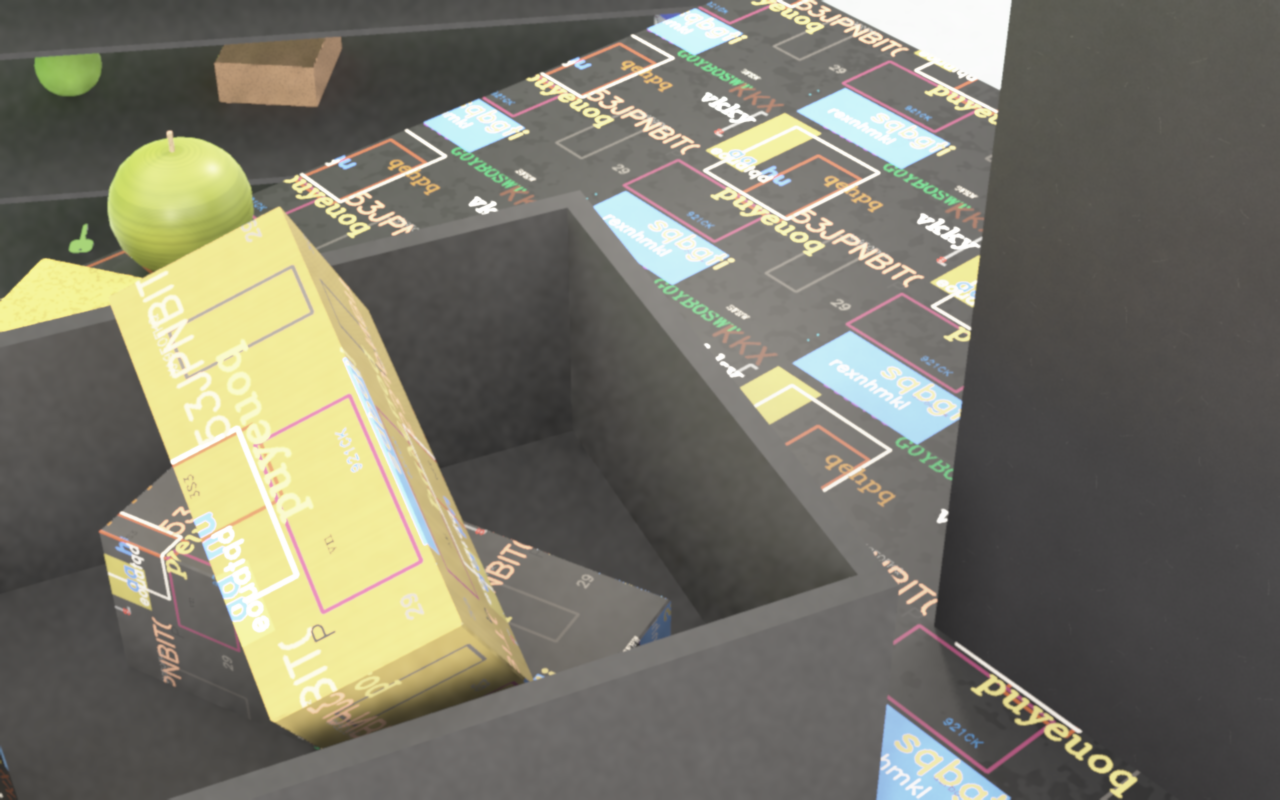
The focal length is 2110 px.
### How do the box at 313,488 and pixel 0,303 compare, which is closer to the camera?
The box at 313,488.

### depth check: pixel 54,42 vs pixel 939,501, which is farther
Pixel 54,42.

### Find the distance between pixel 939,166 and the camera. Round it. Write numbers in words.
One hundred eleven centimetres.

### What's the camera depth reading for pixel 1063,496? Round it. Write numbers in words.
Seventy-five centimetres.

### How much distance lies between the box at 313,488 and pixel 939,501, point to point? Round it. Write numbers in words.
Thirty-three centimetres.

